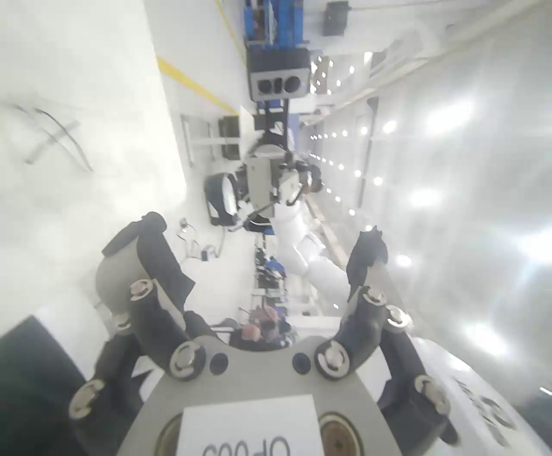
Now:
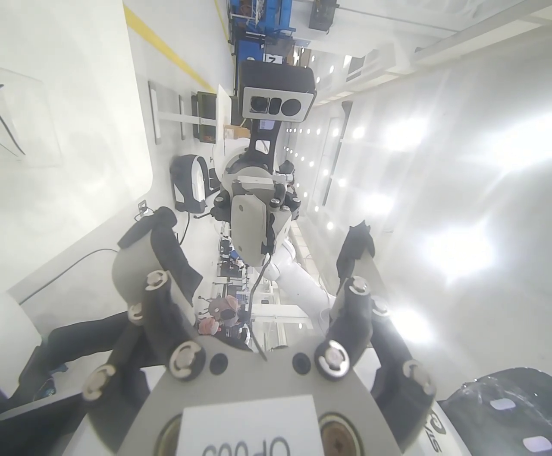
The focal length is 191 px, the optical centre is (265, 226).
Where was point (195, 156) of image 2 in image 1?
[224, 173]
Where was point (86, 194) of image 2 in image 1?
[132, 202]
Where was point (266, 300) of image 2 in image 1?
[307, 312]
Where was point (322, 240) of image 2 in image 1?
hidden
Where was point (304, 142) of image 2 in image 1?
[330, 146]
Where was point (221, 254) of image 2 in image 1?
[257, 266]
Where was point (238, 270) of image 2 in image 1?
[275, 282]
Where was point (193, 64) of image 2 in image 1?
[218, 93]
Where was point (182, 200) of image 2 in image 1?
[216, 215]
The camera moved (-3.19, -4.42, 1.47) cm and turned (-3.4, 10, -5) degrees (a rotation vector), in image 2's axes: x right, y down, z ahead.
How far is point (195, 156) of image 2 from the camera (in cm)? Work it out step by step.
Same point in image 1: (224, 173)
Lens distortion: small
Without the rotation = (224, 173) rotated by (3.4, -10, 5) degrees = (192, 152)
Parallax in y = 152 - 156 = -4 px, too small to triangulate
Depth by eye ~ 229.5 cm
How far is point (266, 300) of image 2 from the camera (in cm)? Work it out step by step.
Same point in image 1: (307, 312)
Lens distortion: small
Without the rotation = (307, 312) rotated by (3.4, -10, 5) degrees = (266, 299)
Parallax in y = 299 - 300 = -1 px, too small to triangulate
Depth by eye ~ 581.8 cm
